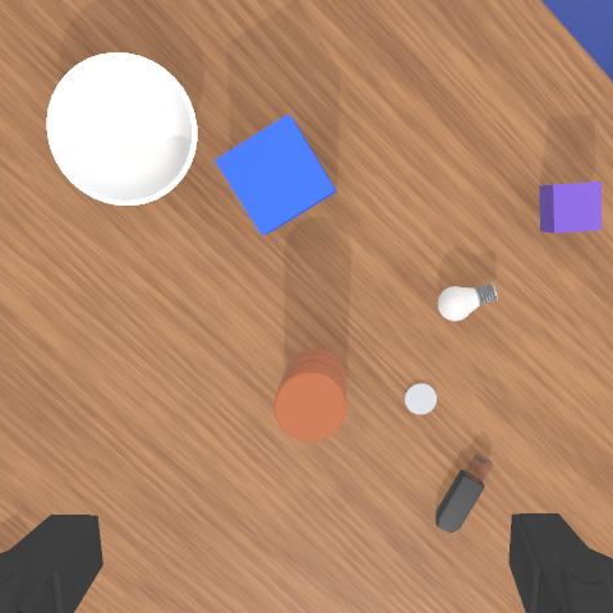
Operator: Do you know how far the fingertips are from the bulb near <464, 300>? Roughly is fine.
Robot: about 0.29 m
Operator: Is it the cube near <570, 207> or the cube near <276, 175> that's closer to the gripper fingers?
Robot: the cube near <276, 175>
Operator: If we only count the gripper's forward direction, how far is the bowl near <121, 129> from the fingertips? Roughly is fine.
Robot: about 0.30 m
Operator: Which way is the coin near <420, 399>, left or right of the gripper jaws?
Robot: right
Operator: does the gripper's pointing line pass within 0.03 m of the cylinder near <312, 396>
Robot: no
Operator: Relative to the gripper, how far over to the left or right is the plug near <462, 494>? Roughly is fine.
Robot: right 0.07 m
